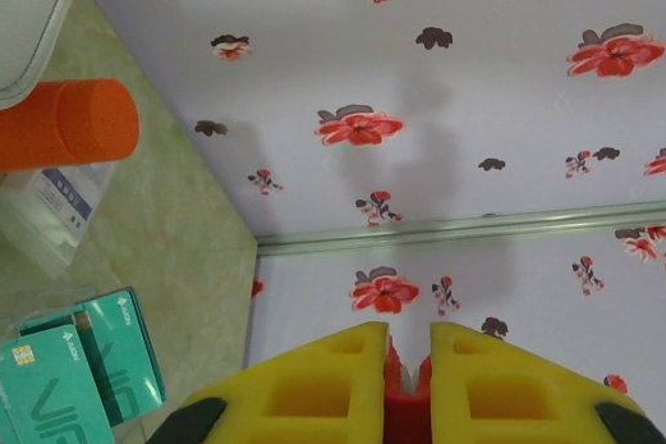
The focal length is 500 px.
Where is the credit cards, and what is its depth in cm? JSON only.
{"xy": [69, 385], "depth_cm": 27.8}
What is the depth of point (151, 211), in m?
0.541
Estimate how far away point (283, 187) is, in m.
0.791
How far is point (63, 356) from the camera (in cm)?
27.3
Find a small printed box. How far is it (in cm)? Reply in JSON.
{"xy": [56, 205], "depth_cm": 36.6}
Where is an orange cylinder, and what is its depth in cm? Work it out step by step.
Location: (61, 123)
Edge pixels: (60, 80), (68, 166)
Apparent size = √((68 − 60)² + (166 − 80)²) = 86 px
Real size ≈ 5.1 cm
Distance from the camera = focal length × real size ÷ apparent size = 500 × 5.1 ÷ 86 = 29.7 cm
